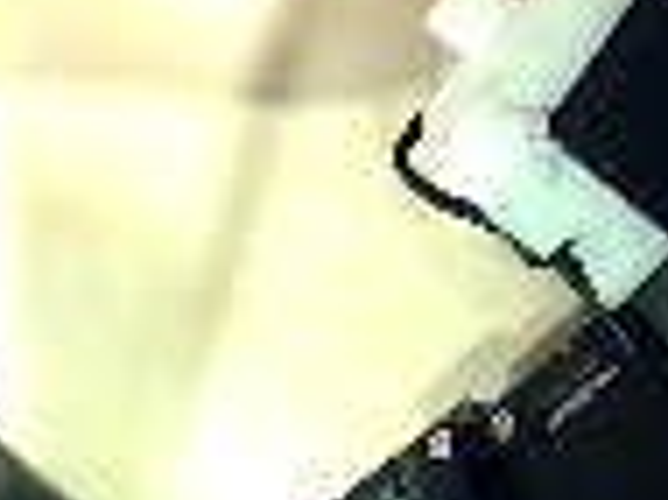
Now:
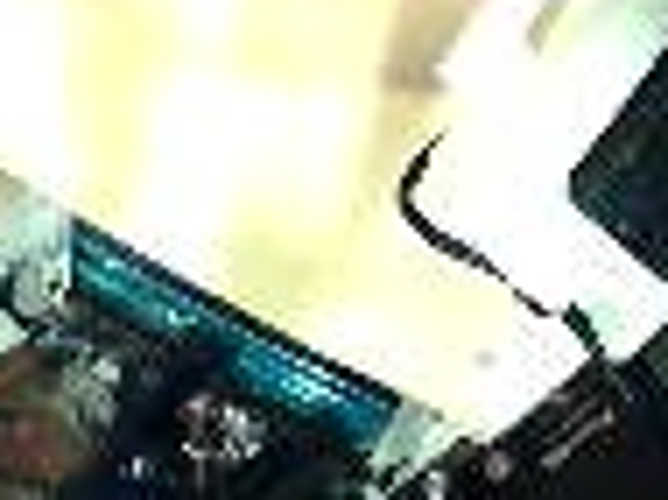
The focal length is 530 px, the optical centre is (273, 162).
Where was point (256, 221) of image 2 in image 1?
[46, 400]
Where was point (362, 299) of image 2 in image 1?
out of view
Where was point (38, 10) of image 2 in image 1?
out of view
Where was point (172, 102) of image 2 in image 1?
out of view
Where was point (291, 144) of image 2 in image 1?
[64, 311]
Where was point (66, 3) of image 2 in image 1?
out of view
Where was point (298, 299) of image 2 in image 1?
out of view
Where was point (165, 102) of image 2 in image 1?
out of view
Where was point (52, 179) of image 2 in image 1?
out of view
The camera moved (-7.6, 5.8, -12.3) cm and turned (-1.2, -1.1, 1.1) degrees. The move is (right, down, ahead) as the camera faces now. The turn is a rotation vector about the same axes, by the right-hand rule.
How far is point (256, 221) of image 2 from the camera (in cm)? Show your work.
Match in image 1: (46, 400)
Lens distortion: too large to triangulate
Depth by eye ≈ 32.0 cm
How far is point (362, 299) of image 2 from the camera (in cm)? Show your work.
Match in image 1: out of view, so can't triangulate
Depth by eye ≈ 30.1 cm
